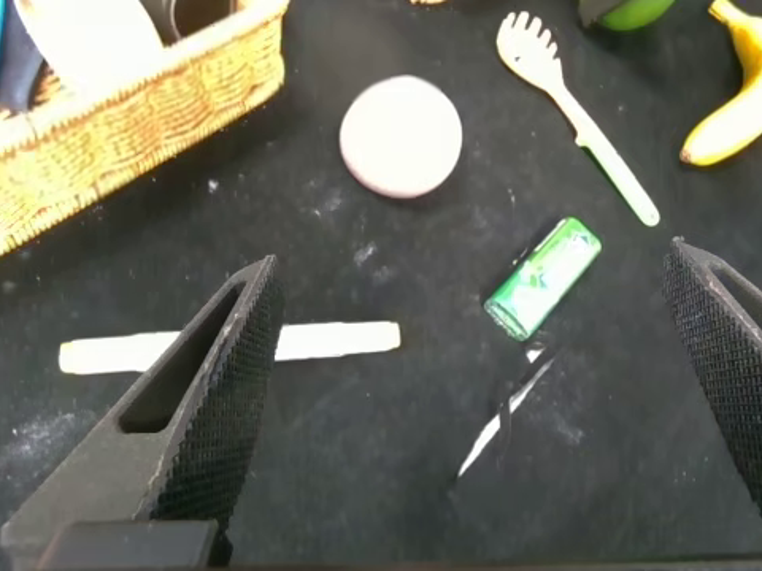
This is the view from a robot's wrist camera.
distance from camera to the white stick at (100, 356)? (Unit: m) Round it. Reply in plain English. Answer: The depth is 0.23 meters.
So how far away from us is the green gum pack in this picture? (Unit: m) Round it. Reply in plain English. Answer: Around 0.29 meters.
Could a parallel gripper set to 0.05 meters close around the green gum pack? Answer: yes
